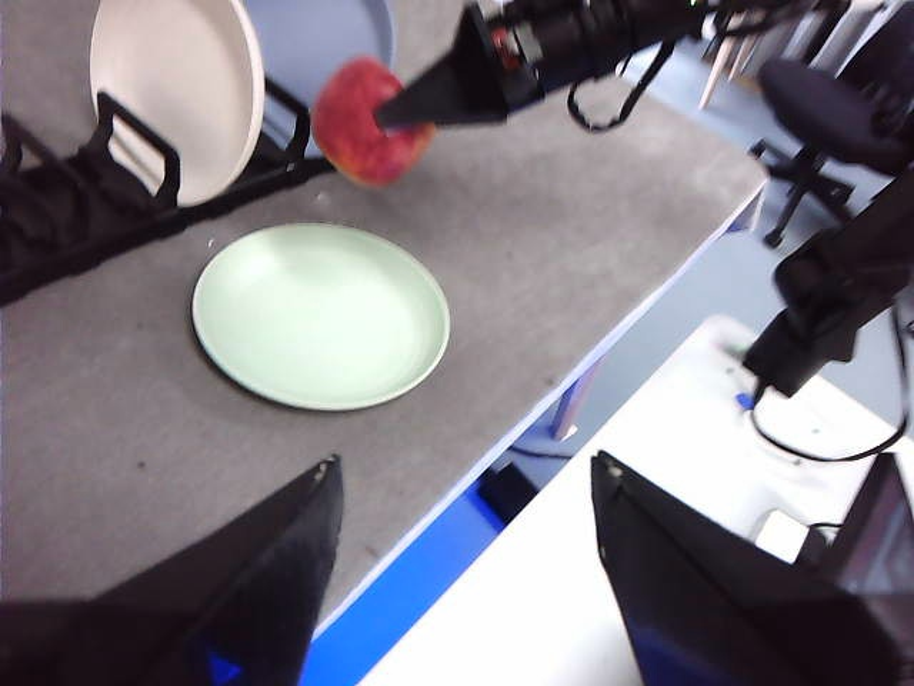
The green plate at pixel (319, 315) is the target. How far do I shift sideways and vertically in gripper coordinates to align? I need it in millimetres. left 124; down 95
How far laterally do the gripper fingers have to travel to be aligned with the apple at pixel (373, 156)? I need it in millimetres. left 70
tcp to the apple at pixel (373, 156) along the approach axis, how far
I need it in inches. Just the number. 15.2
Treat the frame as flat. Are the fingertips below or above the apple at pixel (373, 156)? below
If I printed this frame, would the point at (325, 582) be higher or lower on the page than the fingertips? lower
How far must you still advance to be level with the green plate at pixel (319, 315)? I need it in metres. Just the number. 0.407
